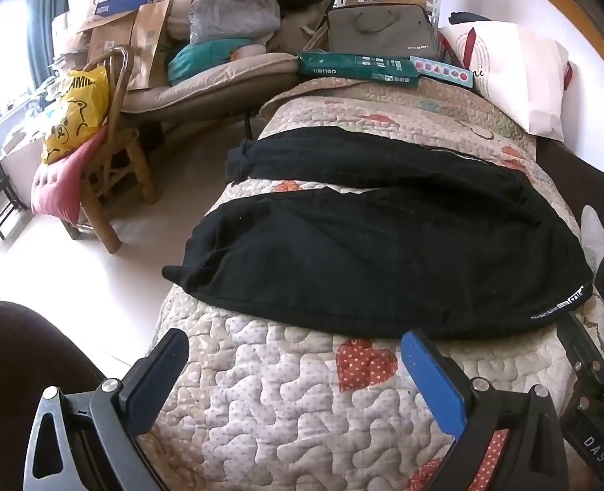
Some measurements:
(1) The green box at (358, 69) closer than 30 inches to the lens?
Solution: Yes.
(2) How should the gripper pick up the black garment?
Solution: Pinch an edge and lift gently.
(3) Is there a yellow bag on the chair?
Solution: Yes, there is.
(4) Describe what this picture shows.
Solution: A black garment lies spread on a patterned quilt in front of a gripper, with a chair, bags and boxes in the cluttered room behind.
